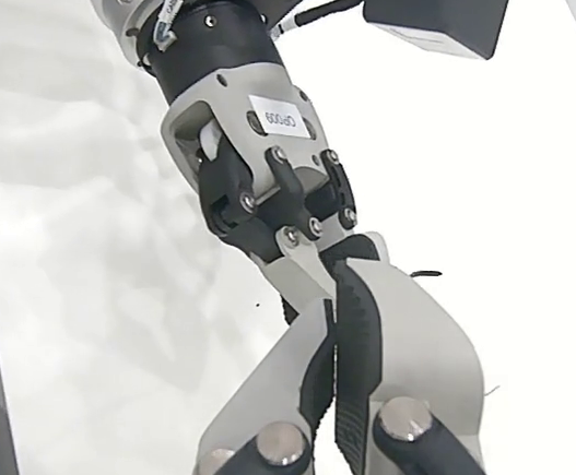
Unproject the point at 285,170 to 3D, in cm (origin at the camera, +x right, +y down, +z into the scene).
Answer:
(-0.3, -2.4, 21.6)

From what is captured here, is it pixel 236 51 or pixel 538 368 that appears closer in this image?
pixel 236 51

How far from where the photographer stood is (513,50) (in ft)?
1.679

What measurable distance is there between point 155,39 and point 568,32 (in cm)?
48.7

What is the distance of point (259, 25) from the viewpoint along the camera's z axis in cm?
24.4

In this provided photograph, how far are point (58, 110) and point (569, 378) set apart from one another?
43.4cm

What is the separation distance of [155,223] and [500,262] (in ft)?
0.891

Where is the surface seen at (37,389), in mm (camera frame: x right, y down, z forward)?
(-145, 90, 316)

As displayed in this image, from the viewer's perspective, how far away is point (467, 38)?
0.193 metres

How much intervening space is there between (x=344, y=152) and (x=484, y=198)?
0.130 m

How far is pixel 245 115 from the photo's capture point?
22.2 cm

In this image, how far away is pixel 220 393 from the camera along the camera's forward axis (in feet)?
1.111

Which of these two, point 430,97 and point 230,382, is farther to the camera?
point 430,97

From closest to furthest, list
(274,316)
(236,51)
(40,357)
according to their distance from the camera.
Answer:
1. (236,51)
2. (40,357)
3. (274,316)

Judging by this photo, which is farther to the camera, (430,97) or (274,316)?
(430,97)

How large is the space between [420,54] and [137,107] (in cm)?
25.2

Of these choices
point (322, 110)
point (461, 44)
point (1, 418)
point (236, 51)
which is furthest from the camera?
point (1, 418)

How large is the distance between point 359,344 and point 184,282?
0.895ft

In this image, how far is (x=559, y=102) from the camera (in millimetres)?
504

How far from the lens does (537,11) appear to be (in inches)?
21.25

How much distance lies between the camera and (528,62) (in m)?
0.511

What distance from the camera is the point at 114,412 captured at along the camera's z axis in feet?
1.051

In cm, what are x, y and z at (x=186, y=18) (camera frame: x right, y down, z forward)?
(-4.4, -9.0, 23.3)
